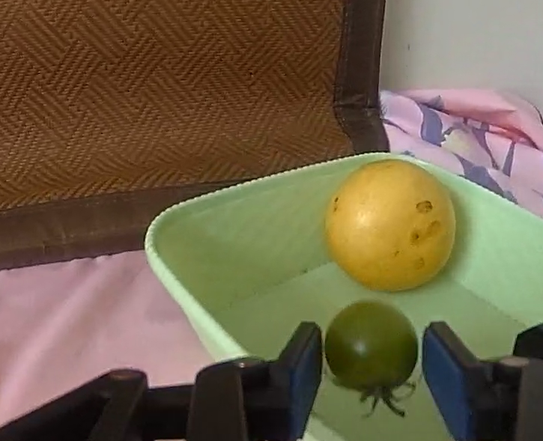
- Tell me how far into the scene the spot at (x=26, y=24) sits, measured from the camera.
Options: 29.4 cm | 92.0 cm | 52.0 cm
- 29.4 cm
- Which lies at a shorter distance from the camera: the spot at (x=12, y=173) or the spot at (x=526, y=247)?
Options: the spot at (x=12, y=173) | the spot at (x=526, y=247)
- the spot at (x=526, y=247)
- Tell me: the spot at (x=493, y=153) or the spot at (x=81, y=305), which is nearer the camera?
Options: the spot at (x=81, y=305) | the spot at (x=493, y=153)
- the spot at (x=81, y=305)
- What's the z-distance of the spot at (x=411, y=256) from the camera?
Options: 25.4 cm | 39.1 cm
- 25.4 cm
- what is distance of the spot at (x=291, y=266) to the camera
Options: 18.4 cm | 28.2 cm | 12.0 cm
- 28.2 cm
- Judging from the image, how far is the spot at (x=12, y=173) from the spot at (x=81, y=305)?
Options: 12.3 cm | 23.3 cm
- 12.3 cm
